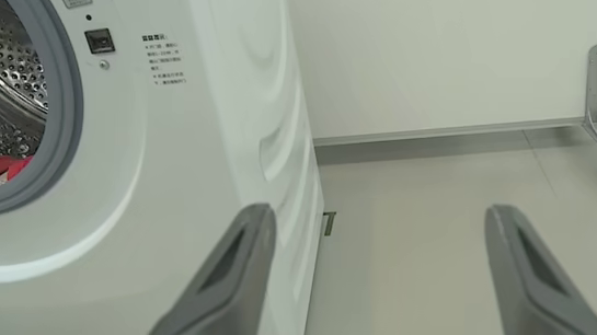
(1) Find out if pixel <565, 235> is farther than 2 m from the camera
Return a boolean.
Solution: False
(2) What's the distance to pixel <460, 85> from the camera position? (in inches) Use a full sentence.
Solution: Measured from the camera, pixel <460, 85> is 42.6 in away.
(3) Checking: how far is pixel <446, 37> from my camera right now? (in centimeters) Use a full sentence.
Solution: In camera coordinates, pixel <446, 37> has a depth of 104.7 cm.
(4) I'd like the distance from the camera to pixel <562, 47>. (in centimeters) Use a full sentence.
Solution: The depth of pixel <562, 47> is 102.6 cm.
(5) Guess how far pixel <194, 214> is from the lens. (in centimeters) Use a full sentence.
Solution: The z-distance from the camera to pixel <194, 214> is 55.5 cm.
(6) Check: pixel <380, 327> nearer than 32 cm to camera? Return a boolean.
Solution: False
